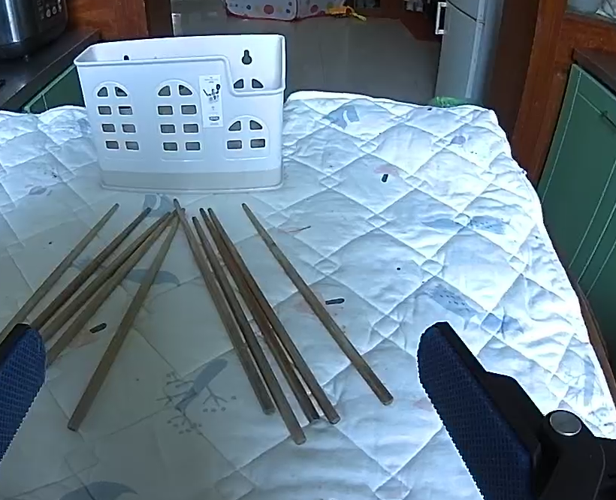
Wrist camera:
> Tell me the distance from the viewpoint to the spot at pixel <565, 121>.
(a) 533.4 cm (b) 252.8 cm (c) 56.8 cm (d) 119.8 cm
d
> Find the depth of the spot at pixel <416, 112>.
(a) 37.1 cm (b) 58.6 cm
b
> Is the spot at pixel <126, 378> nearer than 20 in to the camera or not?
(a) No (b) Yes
b
